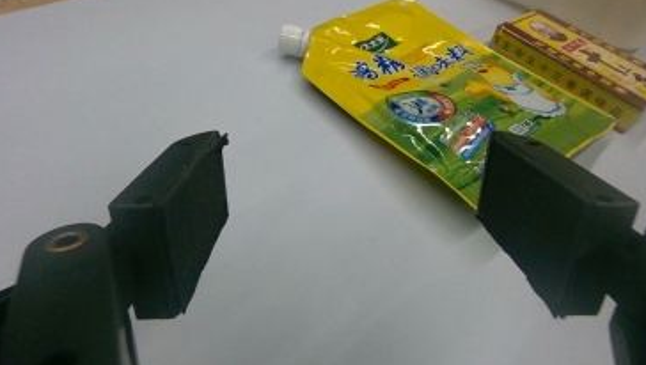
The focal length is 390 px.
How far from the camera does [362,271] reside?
0.18 metres

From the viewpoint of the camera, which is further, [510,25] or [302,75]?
[510,25]

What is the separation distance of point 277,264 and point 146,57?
192mm

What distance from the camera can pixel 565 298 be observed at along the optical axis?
79mm

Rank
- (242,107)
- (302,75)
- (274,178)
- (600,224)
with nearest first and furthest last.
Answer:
(600,224)
(274,178)
(242,107)
(302,75)

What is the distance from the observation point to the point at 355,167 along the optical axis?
0.733ft

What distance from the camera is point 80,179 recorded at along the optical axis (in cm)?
20.4

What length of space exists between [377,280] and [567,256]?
10.9 cm

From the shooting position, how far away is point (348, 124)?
0.25m

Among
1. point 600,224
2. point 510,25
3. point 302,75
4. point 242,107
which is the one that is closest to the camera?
point 600,224

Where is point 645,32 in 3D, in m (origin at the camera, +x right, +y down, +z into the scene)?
(0.265, -0.123, 0.307)

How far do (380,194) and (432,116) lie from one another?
5.7cm

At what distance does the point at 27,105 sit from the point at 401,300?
0.813ft

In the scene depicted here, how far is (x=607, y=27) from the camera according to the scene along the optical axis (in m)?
0.32

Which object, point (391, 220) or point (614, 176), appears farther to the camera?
point (614, 176)

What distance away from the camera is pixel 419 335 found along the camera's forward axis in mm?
164

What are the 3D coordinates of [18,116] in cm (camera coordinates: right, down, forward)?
(-18.2, -4.0, 23.1)

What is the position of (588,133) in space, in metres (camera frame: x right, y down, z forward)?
(0.161, -0.030, 0.229)

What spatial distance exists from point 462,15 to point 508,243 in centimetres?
32.4

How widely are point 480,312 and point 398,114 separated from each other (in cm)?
11.6

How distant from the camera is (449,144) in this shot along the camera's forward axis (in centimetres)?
21.0

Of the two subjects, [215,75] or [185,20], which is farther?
[185,20]

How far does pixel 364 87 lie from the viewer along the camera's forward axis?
24.8 centimetres
